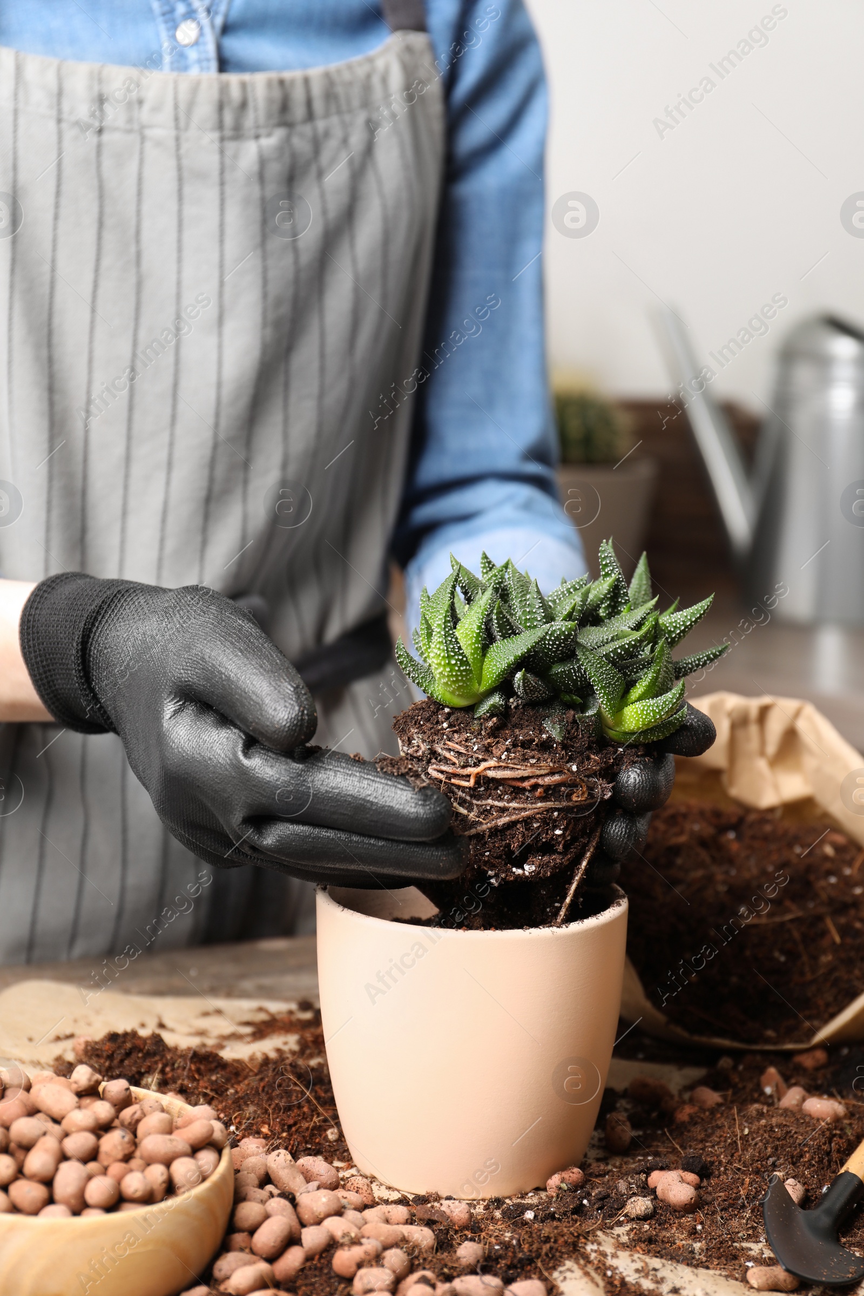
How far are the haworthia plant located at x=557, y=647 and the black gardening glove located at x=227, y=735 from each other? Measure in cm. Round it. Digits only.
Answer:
13
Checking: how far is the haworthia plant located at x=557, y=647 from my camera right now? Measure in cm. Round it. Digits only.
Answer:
60
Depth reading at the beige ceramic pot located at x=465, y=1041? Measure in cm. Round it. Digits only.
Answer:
58
